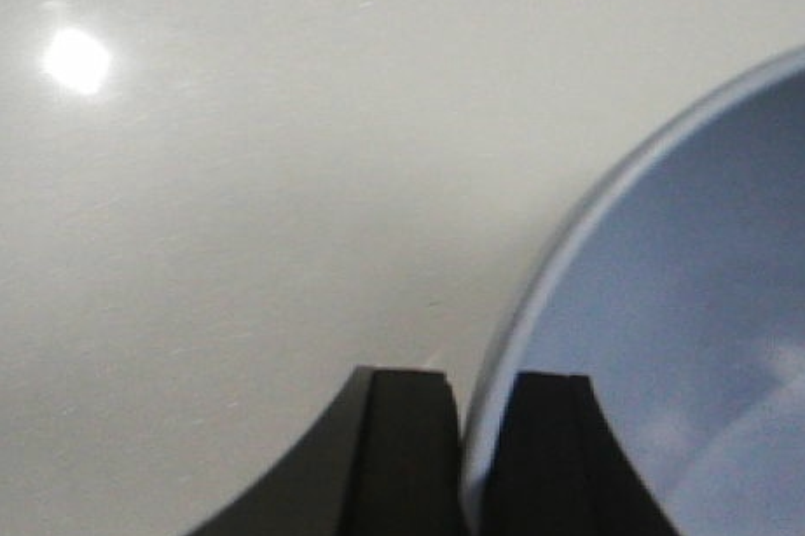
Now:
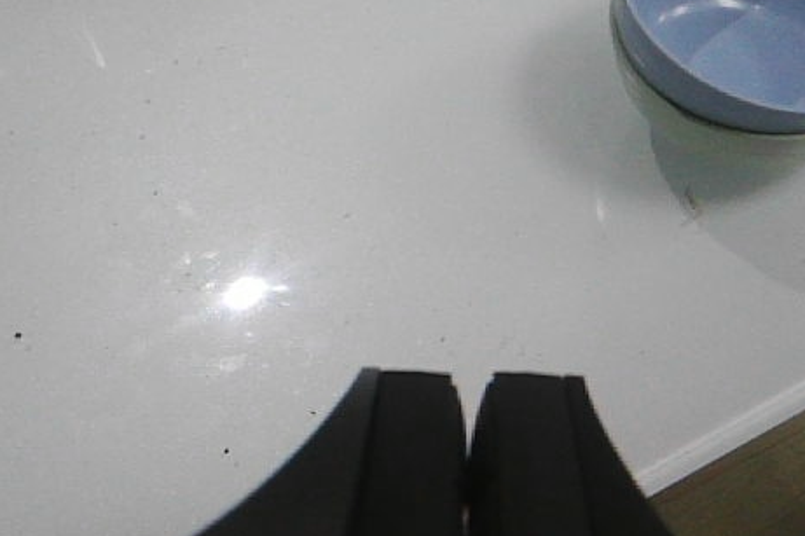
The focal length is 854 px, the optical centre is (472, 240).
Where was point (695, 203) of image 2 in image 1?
out of view
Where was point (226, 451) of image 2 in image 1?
out of view
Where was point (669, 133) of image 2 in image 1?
out of view
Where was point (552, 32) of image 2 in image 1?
[511, 243]
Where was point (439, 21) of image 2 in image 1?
[342, 202]
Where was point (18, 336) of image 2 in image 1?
out of view
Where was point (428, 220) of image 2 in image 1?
out of view
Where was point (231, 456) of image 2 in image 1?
out of view
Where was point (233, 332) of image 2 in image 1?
out of view
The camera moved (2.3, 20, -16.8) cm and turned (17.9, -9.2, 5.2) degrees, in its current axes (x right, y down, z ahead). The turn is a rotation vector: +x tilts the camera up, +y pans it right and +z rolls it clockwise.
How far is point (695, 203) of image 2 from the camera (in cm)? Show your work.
In image 1: out of view, so can't triangulate
Depth by eye ~ 39.4 cm
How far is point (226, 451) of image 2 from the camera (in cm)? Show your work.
In image 1: out of view, so can't triangulate
Depth by eye ~ 35.4 cm
